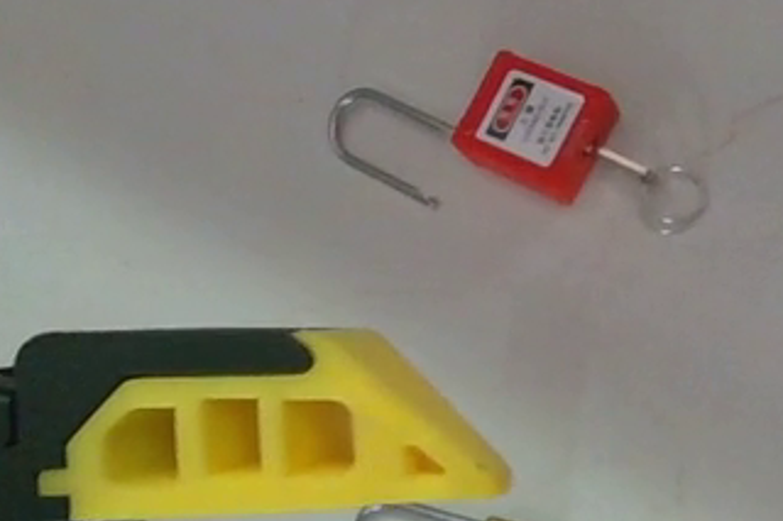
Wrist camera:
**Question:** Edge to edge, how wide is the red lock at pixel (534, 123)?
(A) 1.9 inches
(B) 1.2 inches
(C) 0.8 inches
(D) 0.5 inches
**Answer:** (A)

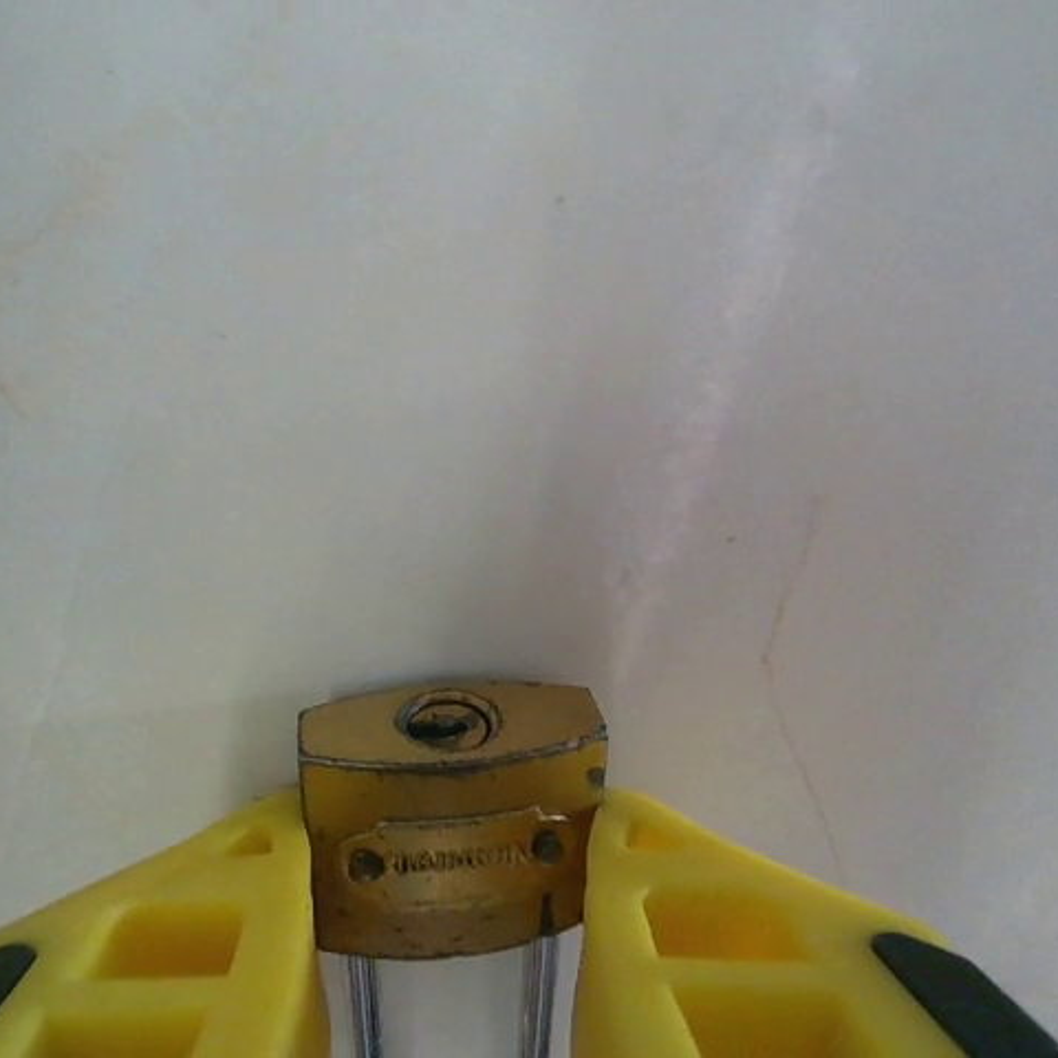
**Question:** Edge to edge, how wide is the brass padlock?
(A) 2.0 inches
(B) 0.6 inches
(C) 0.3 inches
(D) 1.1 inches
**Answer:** (D)

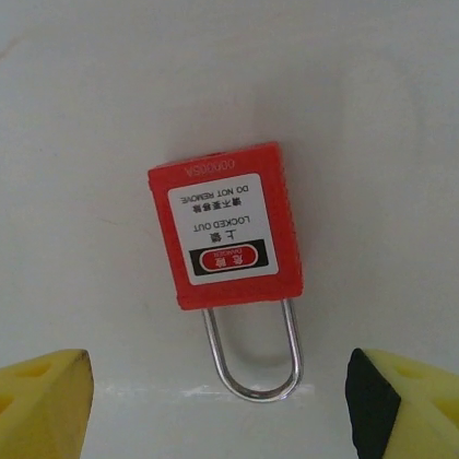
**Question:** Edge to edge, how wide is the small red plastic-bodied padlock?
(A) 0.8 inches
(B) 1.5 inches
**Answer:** (B)

